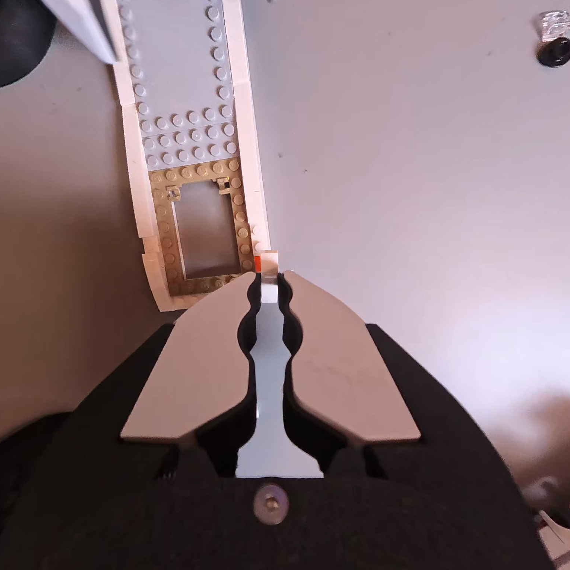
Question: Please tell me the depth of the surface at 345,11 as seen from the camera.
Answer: approx. 14.0 centimeters

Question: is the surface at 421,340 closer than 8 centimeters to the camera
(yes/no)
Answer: no

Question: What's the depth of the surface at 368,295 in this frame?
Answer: approx. 15.8 centimeters

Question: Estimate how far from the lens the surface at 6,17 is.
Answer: approx. 13.4 centimeters

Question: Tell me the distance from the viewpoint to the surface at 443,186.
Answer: approx. 14.8 centimeters

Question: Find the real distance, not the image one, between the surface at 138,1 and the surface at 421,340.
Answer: approx. 21.2 centimeters

